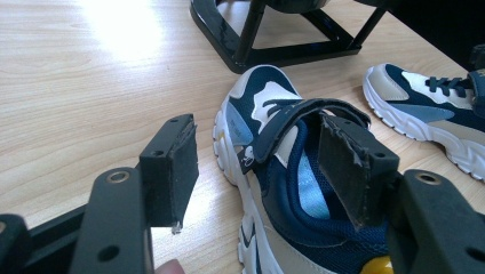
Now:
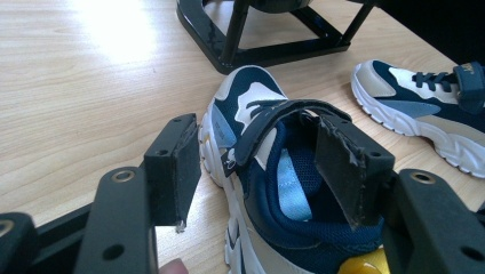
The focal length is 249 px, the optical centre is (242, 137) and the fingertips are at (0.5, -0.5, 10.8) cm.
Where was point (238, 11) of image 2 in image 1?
[254, 11]
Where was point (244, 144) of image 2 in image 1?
[263, 141]
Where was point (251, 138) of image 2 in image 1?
[271, 135]
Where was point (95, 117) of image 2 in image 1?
[110, 111]
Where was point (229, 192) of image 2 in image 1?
[244, 190]
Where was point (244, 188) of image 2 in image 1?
[262, 186]
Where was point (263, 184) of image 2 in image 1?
[284, 181]
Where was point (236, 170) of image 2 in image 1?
[253, 168]
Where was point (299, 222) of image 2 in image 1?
[322, 220]
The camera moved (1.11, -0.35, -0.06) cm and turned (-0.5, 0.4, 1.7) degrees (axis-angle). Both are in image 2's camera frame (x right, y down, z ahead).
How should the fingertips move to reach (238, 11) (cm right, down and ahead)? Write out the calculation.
In image 1: (254, 11)
Lens distortion: small
With the camera's turn undone = (254, 11) rotated by (0.5, -0.4, -1.7) degrees = (249, 8)
Disparity in x = 249 − 238 = 11 px
Pixels from centre = 249 − 242 = 7 px
Depth = (focal length × move right − pixels from centre × move ahead) / disparity = (249 × 1.11 − 7 × (-0.06)) / 11 = (276.39 − (-0.42)) / 11 = 276.81 / 11 = 25.2 cm
Right of the camera = (x − centre x) × depth / focal length = (238 − 242) × 25.2 / 249 = -0.4 cm
Down from the camera = (y − centre y) × depth / focal length = (11 − 137) × 25.2 / 249 = -12.8 cm
From the fingertips = (right, down, depth) − fingertips = (-0.4, -12.8, 25.2) − (0.5, -0.5, 10.8) = (-0.9, -12.3, 14.4) cm
Would closing now pinch that exact spot? no
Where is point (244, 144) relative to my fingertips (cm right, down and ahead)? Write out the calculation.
In image 1: (263, 141)
Lens distortion: small
With the camera's turn undone = (263, 141) rotated by (0.5, -0.4, -1.7) degrees = (261, 138)
Disparity in x = 261 − 244 = 17 px
Pixels from centre = 261 − 242 = 19 px
Depth = (focal length × move right − pixels from centre × move ahead) / disparity = (249 × 1.11 − 19 × (-0.06)) / 17 = (276.39 − (-1.14)) / 17 = 277.53 / 17 = 16.3 cm
Right of the camera = (x − centre x) × depth / focal length = (244 − 242) × 16.3 / 249 = 0.1 cm
Down from the camera = (y − centre y) × depth / focal length = (144 − 137) × 16.3 / 249 = 0.5 cm
From the fingertips = (right, down, depth) − fingertips = (0.1, 0.5, 16.3) − (0.5, -0.5, 10.8) = (-0.4, 1.0, 5.5) cm
Would closing now pinch that exact spot? no
